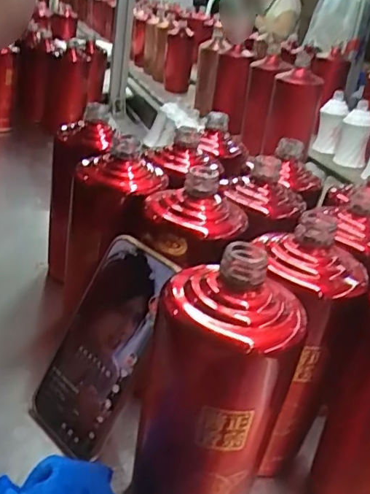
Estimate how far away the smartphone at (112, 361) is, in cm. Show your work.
Edges: (155, 251), (56, 447)
Physical size across the view ≈ 16.9 cm
Size in pixels = √((155 - 56)² + (447 - 251)²) = 220 px
Focal length ≈ 540 px
Depth = focal length · physical size / size in pixels = 540 · 16.9 / 220 = 41.5 cm
